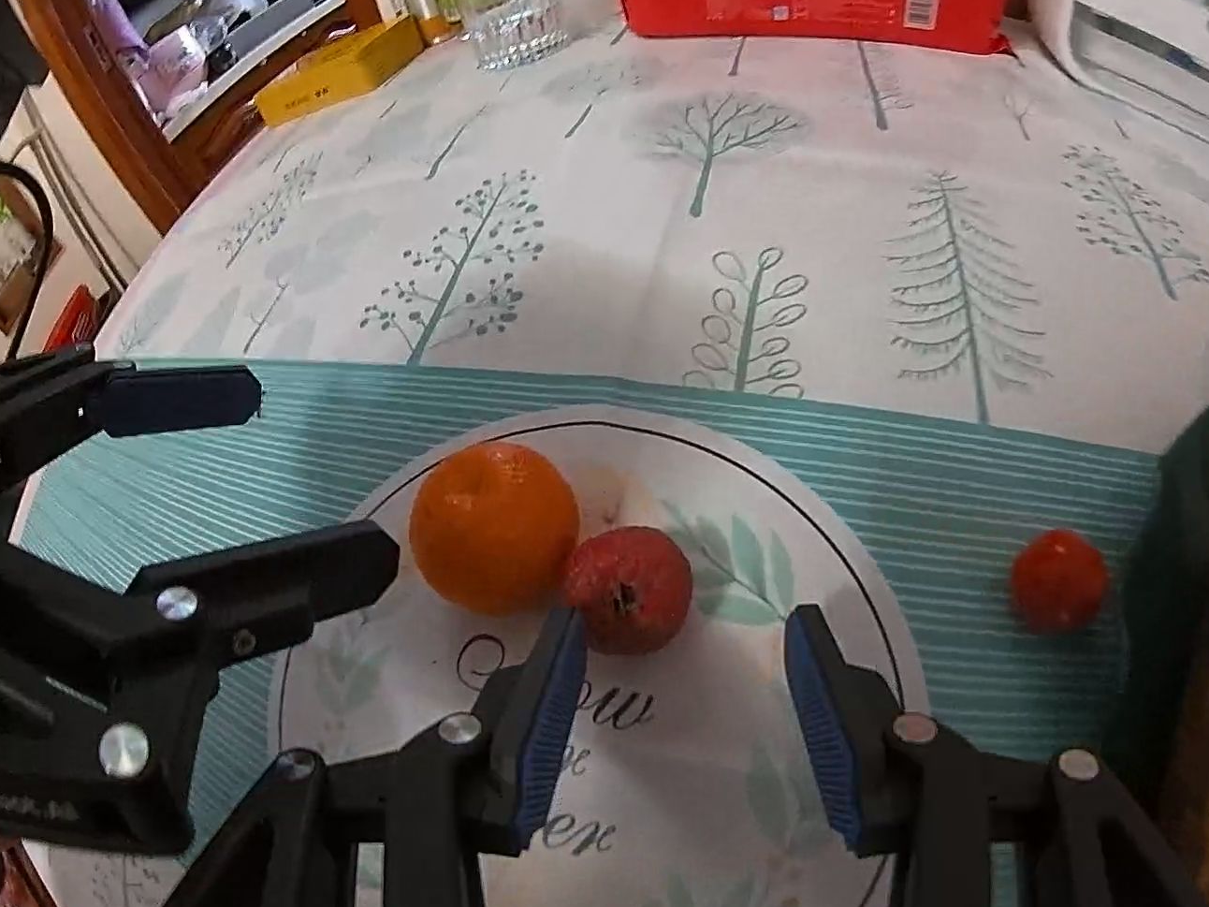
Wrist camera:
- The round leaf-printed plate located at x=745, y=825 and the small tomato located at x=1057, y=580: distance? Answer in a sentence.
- The distance of the round leaf-printed plate located at x=745, y=825 from the small tomato located at x=1057, y=580 is about 9.9 centimetres.
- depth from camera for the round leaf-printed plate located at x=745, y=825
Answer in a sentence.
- Along the camera's viewing axis, the round leaf-printed plate located at x=745, y=825 is 12.2 centimetres out.
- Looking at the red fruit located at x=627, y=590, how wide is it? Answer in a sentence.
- For the red fruit located at x=627, y=590, the width is 3.0 centimetres.
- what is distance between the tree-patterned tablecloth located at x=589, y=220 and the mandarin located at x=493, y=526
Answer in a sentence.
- The Euclidean distance from the tree-patterned tablecloth located at x=589, y=220 to the mandarin located at x=493, y=526 measures 15.9 centimetres.
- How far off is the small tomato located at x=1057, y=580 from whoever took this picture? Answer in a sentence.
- The small tomato located at x=1057, y=580 is at a depth of 11.9 centimetres.
